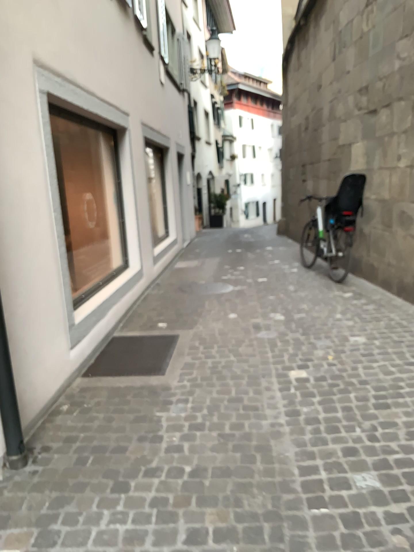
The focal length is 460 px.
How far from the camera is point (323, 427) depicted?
2.60m

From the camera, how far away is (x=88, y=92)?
4215 mm

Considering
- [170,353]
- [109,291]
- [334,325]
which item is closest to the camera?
[170,353]

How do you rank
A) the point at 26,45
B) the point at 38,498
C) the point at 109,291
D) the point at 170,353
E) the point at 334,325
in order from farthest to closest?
the point at 109,291
the point at 334,325
the point at 170,353
the point at 26,45
the point at 38,498

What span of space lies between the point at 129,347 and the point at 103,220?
4.92 feet

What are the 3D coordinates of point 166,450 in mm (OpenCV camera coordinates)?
(-224, 945, 2492)

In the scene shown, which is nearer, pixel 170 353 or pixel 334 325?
pixel 170 353

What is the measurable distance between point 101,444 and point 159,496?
585 mm

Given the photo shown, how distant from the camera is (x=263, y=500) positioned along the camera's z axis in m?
2.08

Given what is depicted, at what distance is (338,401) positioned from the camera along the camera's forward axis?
2865 mm

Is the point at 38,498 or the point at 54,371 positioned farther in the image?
the point at 54,371

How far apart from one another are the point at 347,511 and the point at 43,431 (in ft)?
5.71

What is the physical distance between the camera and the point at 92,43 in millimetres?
4371

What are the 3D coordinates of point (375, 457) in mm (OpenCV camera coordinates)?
(830, 906, 2305)

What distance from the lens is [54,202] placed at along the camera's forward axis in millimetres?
3268

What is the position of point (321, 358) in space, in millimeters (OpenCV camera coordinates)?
(865, 637, 3543)

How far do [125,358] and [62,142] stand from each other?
1.86 meters

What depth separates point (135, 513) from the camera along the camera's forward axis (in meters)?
2.03

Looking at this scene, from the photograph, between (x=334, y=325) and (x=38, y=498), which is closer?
(x=38, y=498)

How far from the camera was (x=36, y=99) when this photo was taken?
9.89 ft

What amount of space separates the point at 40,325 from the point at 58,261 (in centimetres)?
55

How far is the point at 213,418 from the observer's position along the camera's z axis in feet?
9.20

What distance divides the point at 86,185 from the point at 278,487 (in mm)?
3264
